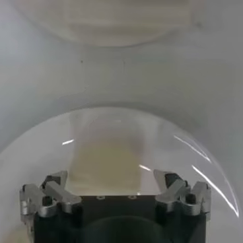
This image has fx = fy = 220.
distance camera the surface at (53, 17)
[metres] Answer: 0.255 m
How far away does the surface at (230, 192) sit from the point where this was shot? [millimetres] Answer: 273 mm
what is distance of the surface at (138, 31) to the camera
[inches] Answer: 10.7 in
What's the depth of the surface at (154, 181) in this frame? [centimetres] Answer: 25.7 cm
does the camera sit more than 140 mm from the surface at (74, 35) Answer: Yes
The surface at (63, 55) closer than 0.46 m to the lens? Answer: Yes
